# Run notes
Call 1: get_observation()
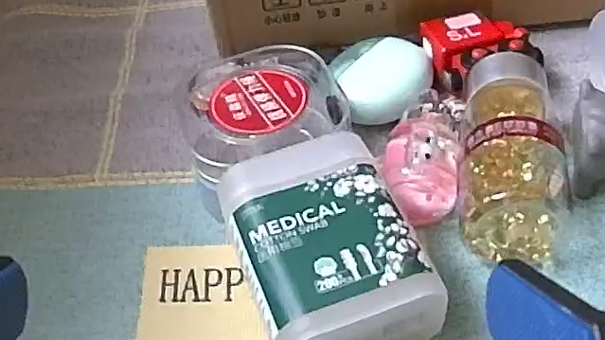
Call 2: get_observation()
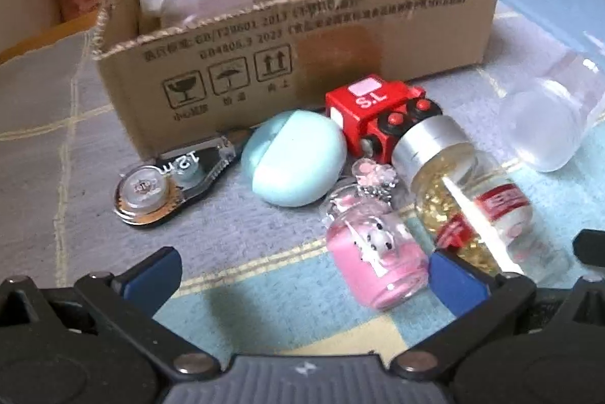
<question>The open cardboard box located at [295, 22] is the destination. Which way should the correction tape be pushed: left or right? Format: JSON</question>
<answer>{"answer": "right"}</answer>
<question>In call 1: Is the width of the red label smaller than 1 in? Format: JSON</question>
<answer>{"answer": false}</answer>
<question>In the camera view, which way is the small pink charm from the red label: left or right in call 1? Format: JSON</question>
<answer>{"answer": "right"}</answer>
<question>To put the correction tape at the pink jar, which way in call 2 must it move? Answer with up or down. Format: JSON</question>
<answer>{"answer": "down"}</answer>
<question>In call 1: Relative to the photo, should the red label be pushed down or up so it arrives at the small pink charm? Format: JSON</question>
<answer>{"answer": "down"}</answer>
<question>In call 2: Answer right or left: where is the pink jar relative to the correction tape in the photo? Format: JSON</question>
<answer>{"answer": "right"}</answer>
